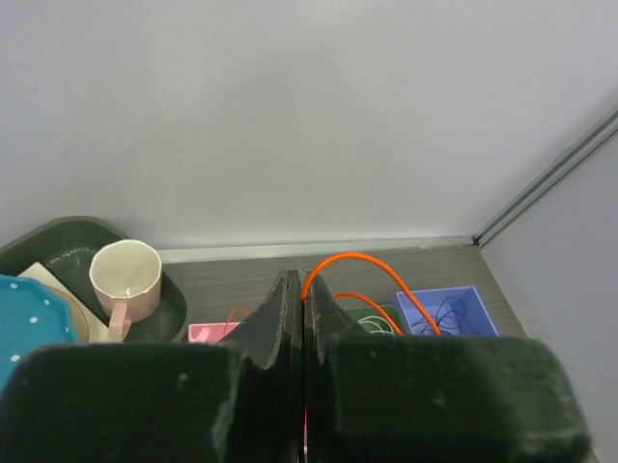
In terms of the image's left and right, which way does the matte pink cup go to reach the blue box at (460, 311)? Right.
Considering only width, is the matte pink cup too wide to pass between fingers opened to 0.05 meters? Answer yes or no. Yes.
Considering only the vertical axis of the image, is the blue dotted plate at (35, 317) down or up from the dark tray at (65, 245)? Down.
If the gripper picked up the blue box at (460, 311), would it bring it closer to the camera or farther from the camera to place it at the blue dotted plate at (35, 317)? Closer.
